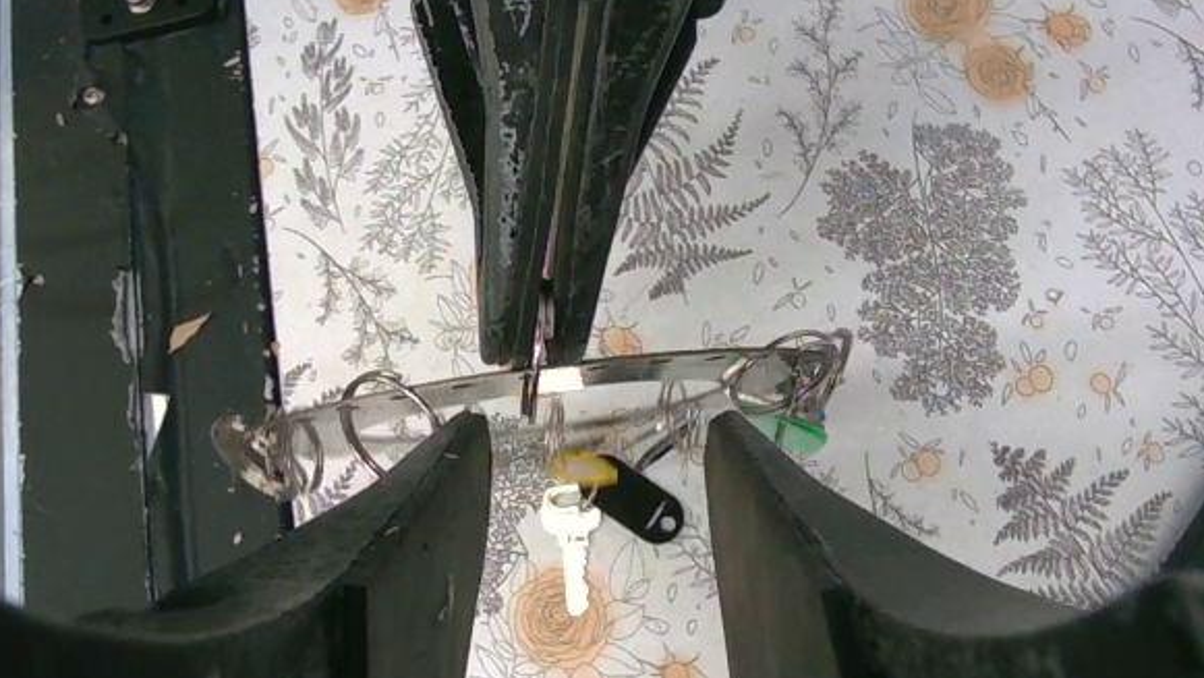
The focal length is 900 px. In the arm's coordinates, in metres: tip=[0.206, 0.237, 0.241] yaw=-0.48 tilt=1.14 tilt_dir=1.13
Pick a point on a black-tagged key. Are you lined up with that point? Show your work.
Black-tagged key: pixel (639, 502)
Spot straight below the gripper: (656, 512)
Gap right in the picture ≈ -0.008 m
Gap up in the picture ≈ 0.004 m
Picture right, in the arm's axes = (cos(yaw), sin(yaw)) = (cos(-0.48), sin(-0.48)) = (0.887, -0.462)
Picture up, in the arm's axes = (-sin(yaw), cos(yaw)) = (0.462, 0.887)
Move = gap right * picture right + gap up * picture up = -0.008 * (0.887, -0.462) + 0.004 * (0.462, 0.887) = (-0.005, 0.007) m
Target = tip + move = (0.206, 0.237) + (-0.005, 0.007) = (0.201, 0.244) m
Length of the move = sqrt((-0.005)^2 + 0.007^2) = 0.009 m
Lined up (within 0.02 m)? 0.009 < 0.02, so yes
